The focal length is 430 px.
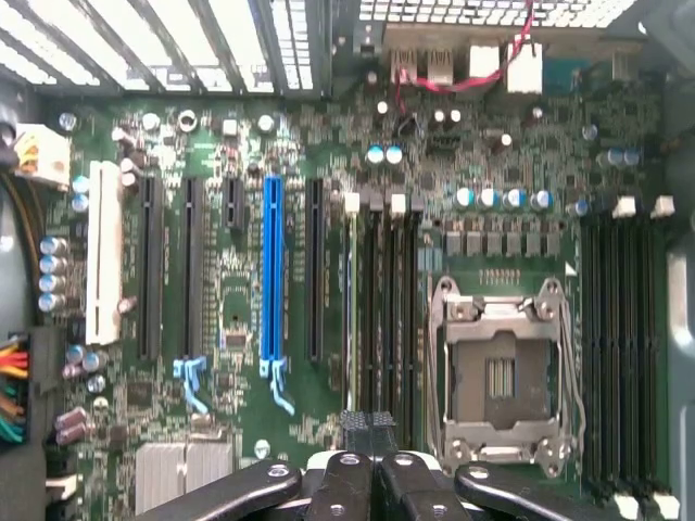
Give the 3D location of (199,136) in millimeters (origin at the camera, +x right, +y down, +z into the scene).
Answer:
(-76, -67, 219)

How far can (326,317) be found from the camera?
219mm

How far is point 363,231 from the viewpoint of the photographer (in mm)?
218

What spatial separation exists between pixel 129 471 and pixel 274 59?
0.684 feet

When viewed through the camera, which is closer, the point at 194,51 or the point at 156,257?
the point at 194,51

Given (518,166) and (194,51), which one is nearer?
(194,51)

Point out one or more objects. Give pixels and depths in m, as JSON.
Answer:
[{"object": "motherboard", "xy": [521, 228], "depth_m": 0.223}]

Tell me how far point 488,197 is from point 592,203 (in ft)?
0.192

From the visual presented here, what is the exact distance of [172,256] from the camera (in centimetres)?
21.6

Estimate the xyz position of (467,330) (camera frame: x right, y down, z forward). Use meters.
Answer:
(0.060, 0.032, 0.213)

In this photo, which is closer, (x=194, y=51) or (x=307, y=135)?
(x=194, y=51)

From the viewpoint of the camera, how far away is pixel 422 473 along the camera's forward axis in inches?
3.58

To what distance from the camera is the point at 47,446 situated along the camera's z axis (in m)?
0.211

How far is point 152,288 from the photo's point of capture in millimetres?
208

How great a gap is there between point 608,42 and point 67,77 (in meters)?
0.255

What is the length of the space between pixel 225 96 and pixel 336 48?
61mm

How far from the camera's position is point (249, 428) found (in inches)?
8.47

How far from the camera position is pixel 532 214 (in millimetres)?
225
